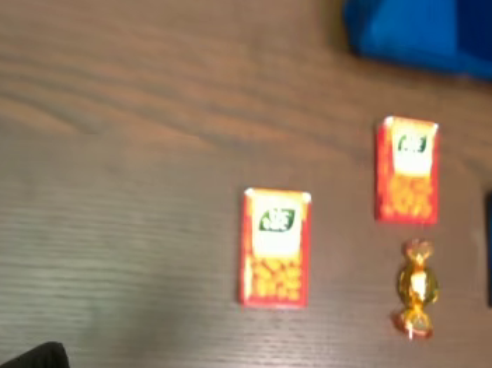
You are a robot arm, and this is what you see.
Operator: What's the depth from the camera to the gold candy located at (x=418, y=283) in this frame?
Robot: Somewhere near 268mm.
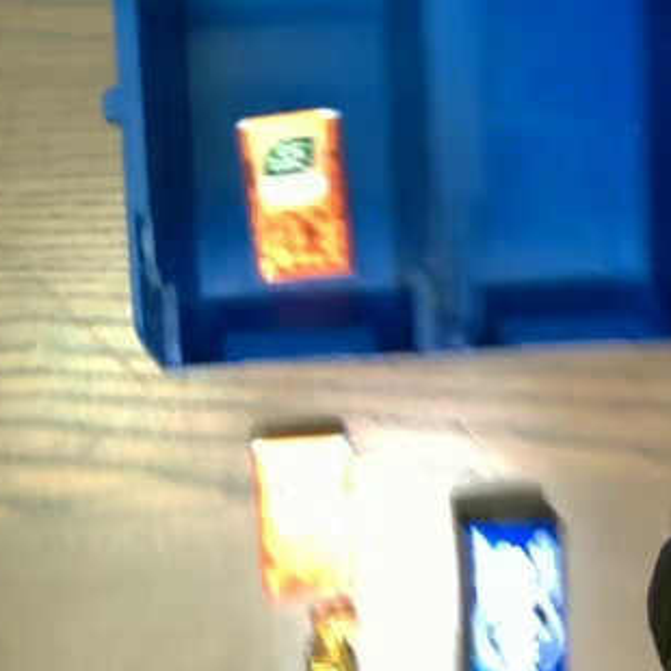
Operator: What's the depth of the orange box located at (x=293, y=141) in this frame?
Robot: Somewhere near 263mm.
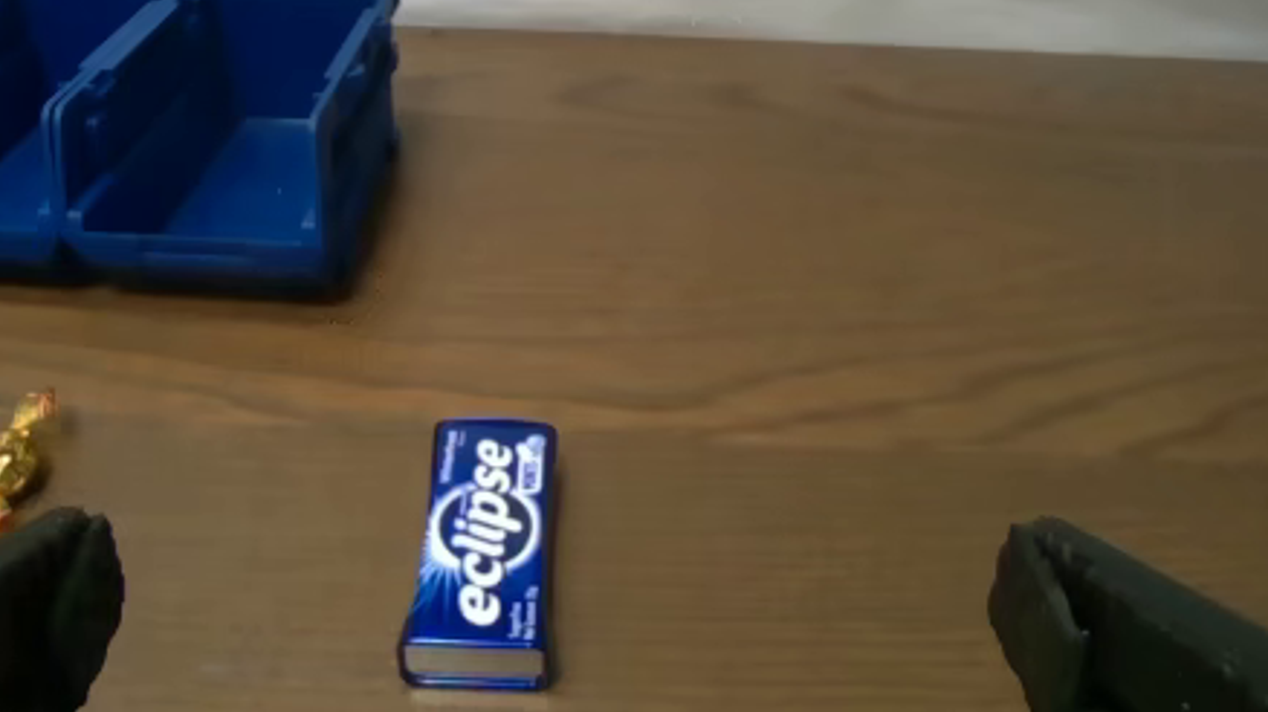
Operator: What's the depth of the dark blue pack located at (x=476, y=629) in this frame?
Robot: Somewhere near 243mm.
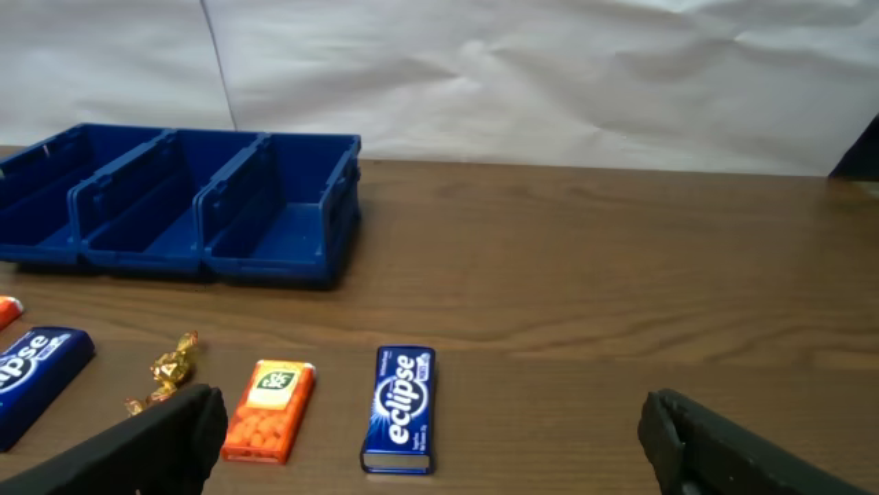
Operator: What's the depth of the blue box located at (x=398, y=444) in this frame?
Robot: Somewhere near 243mm.
